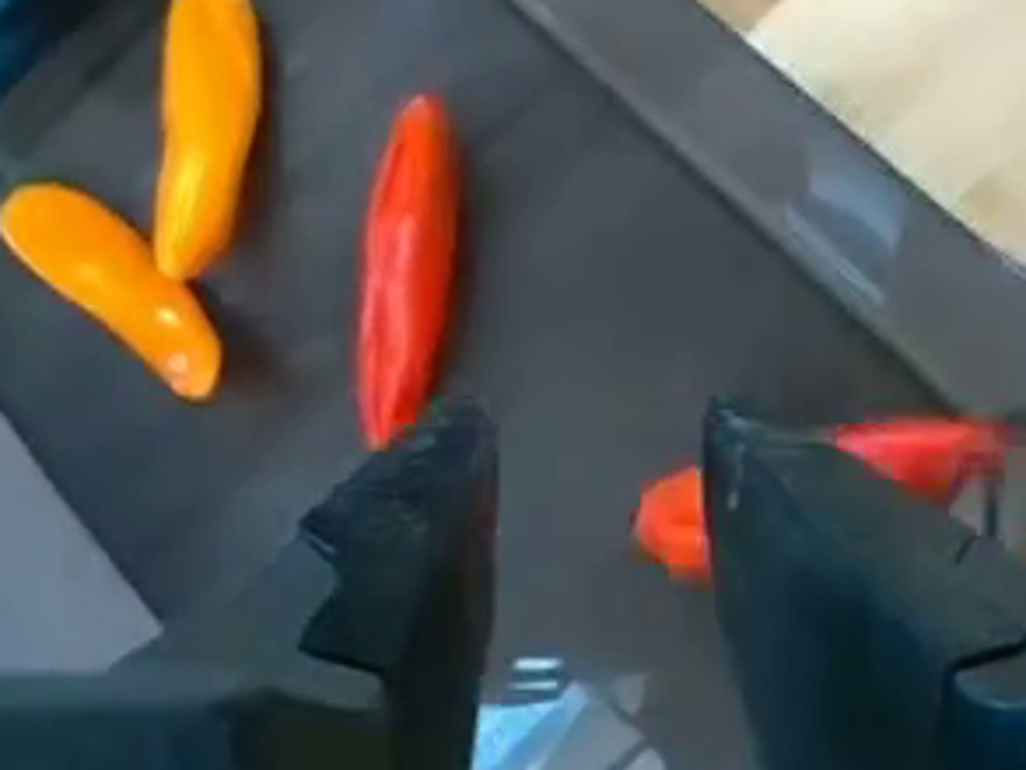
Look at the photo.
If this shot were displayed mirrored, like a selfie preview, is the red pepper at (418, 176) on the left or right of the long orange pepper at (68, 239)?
Left.
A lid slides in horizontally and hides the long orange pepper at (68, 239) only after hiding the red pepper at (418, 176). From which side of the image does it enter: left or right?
Right.
